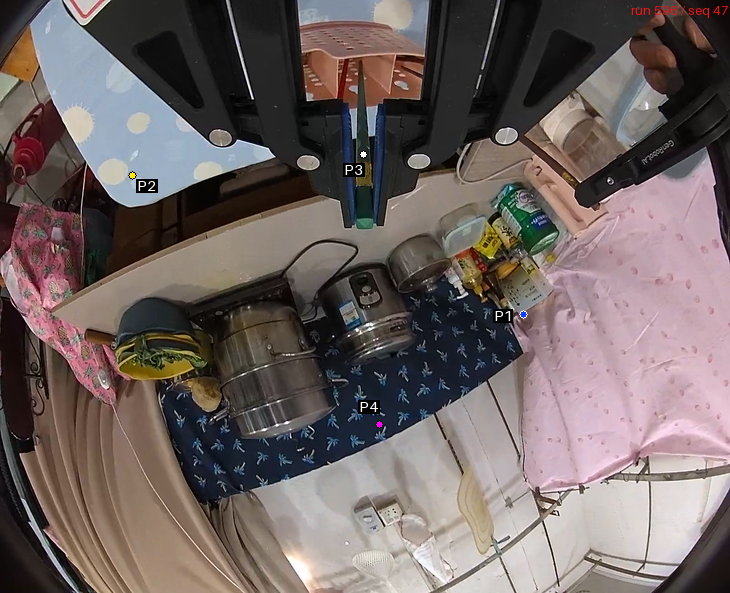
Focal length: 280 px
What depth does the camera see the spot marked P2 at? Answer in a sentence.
It's roughly 29.7 centimeters from the lens.
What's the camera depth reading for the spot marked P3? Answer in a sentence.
It's 11.2 centimeters away.
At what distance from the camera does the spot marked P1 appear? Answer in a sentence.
It's about 110.0 centimeters away.
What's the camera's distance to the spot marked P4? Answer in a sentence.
The spot marked P4 sits about 90.7 centimeters away.
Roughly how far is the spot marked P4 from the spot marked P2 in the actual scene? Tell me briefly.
About 98.1 centimeters apart.
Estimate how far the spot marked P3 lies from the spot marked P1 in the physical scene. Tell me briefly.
Close to 122.6 centimeters.
